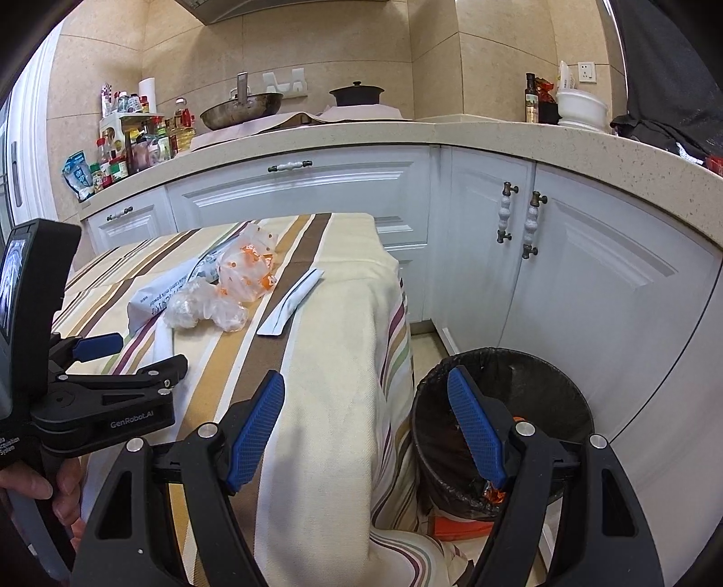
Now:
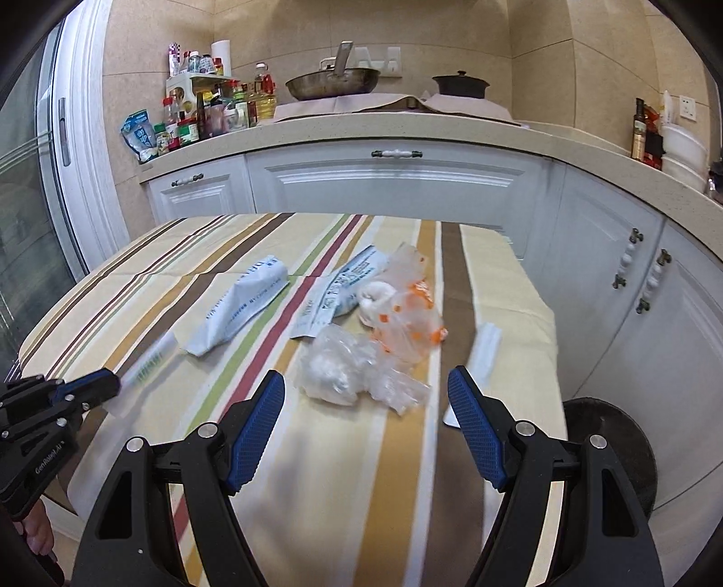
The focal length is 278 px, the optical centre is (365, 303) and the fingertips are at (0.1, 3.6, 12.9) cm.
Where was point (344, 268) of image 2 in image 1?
[213, 251]
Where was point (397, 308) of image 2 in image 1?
[233, 264]
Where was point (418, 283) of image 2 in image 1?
[248, 244]
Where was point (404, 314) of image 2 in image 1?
[240, 268]
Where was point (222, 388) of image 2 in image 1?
[132, 350]
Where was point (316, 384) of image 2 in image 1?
[173, 315]
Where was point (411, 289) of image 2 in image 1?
[243, 249]
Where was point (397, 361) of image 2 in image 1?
[231, 299]
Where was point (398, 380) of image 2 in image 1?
[222, 305]
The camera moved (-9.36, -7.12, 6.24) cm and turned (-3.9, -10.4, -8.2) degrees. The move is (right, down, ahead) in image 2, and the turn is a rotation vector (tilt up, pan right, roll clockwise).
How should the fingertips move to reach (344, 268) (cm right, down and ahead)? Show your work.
Match in image 1: (213, 251)
Lens distortion: too large to triangulate
Depth by eye ≈ 24.4 cm
Right of the camera = (x - centre x) * depth / focal length = (344 - 365) * 24.4 / 278 = -1.8 cm
Down from the camera = (y - centre y) * depth / focal length = (268 - 303) * 24.4 / 278 = -3.1 cm
From the fingertips = (right, down, depth) - fingertips = (-1.8, -3.1, 24.4) - (0.1, 3.6, 12.9) = (-1.9, -6.7, 11.5) cm
Between the fingers? no
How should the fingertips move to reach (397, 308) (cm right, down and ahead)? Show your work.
Match in image 1: (233, 264)
Lens distortion: too large to triangulate
Depth by eye ≈ 19.0 cm
Right of the camera = (x - centre x) * depth / focal length = (397 - 365) * 19.0 / 278 = 2.2 cm
Down from the camera = (y - centre y) * depth / focal length = (308 - 303) * 19.0 / 278 = 0.3 cm
From the fingertips = (right, down, depth) - fingertips = (2.2, 0.3, 19.0) - (0.1, 3.6, 12.9) = (2.1, -3.3, 6.1) cm
Between the fingers? no
